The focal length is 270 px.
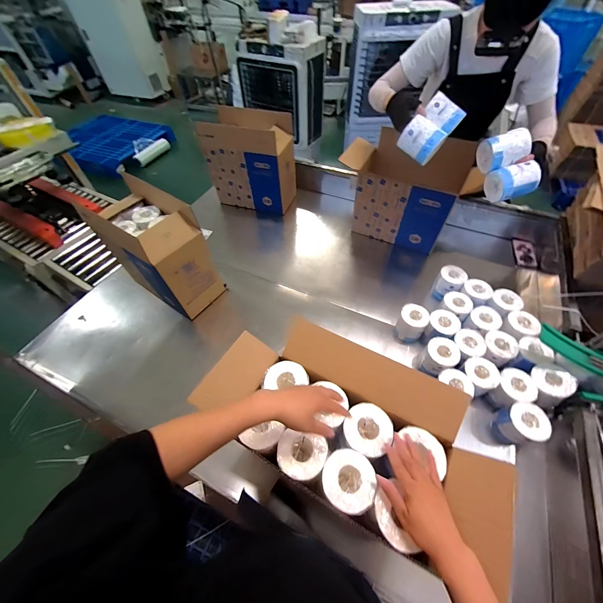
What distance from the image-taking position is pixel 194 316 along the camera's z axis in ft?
3.619

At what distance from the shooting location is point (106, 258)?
73.77 inches

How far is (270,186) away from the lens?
4.653 feet

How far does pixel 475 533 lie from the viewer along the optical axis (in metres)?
0.415

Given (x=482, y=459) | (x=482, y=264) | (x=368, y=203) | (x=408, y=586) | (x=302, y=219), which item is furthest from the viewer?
(x=302, y=219)

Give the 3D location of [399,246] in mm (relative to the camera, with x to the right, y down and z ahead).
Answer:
(507, -282, 1368)

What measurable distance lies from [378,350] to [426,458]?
1.763 feet

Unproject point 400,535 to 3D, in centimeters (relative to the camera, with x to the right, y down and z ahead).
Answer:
(16.6, 39.0, 44.2)

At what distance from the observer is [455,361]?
2.796 feet

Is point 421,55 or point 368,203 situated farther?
point 368,203

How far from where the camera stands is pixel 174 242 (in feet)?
2.909

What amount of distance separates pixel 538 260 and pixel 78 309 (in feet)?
7.154

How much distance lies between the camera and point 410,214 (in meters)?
1.173

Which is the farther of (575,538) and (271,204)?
(271,204)

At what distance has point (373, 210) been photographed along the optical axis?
49.05 inches

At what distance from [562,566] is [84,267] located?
98.42 inches

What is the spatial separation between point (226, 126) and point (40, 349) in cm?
134.0

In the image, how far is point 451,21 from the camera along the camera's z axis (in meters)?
0.872

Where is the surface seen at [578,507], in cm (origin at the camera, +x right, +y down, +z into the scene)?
(71.3, 53.1, 68.3)

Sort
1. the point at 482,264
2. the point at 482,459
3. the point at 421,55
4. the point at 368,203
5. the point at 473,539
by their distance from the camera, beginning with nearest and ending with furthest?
1. the point at 473,539
2. the point at 482,459
3. the point at 421,55
4. the point at 368,203
5. the point at 482,264

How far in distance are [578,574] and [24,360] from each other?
1.982 metres

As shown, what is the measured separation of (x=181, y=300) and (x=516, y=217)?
1.571 metres
